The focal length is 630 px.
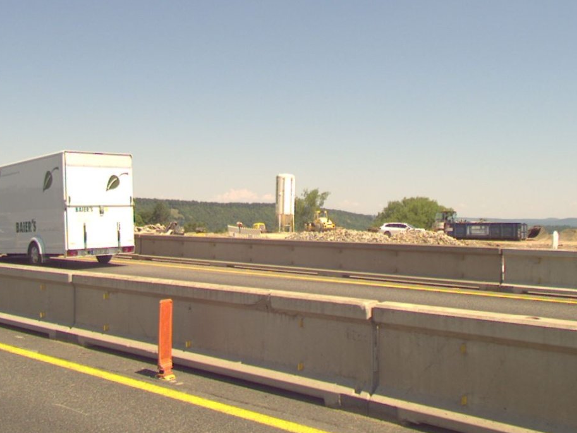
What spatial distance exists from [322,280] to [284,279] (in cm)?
100

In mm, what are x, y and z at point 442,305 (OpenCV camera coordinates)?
(2440, 1373, 10271)

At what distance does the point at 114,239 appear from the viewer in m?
16.2

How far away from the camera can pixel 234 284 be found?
44.0 ft

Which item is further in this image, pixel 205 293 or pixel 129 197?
pixel 129 197

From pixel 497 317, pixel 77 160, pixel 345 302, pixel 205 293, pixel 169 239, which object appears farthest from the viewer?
pixel 169 239

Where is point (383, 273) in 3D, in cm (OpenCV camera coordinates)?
(199, 117, 1358)

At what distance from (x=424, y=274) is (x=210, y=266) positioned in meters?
7.01

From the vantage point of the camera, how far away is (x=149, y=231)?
17031 millimetres

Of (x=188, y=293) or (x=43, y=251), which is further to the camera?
(x=43, y=251)

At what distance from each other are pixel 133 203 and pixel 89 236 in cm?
157

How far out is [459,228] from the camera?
2263 inches

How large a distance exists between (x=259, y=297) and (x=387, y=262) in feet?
11.5

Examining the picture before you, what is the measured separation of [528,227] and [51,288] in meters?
54.9

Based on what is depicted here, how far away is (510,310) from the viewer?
9.77m

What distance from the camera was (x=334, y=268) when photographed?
47.6 feet

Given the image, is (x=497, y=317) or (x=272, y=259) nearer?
(x=497, y=317)

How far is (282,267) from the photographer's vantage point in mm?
15586

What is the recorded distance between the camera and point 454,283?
12.4 meters

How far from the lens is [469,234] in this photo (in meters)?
57.0

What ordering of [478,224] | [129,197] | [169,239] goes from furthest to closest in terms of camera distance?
[478,224] → [169,239] → [129,197]

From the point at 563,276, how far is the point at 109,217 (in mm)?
10593

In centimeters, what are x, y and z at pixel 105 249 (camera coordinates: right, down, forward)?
(-473, 82, 1595)
